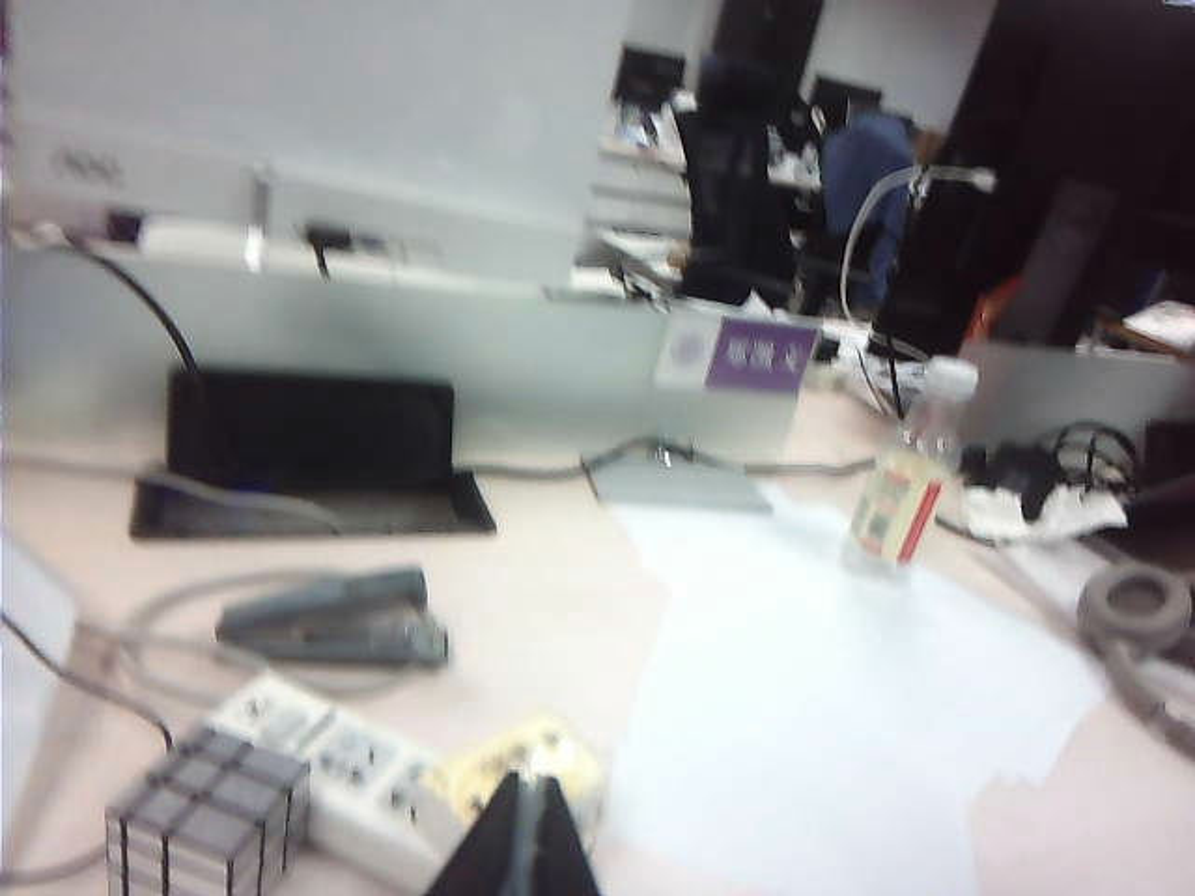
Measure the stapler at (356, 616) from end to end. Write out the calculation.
Physical size ≈ 13.1 cm
Edges: (221, 616), (432, 616)
Apparent size = 432 − 221 = 211 px
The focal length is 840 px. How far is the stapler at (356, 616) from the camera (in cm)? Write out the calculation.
Depth = focal length × physical size / apparent size = 840 × 13.1 / 211 = 52.2 cm
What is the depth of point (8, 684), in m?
0.41
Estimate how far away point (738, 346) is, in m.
0.86
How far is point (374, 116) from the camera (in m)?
0.80
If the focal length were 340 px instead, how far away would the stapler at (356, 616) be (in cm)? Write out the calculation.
Depth = focal length × physical size / apparent size = 340 × 13.1 / 211 = 21.1 cm
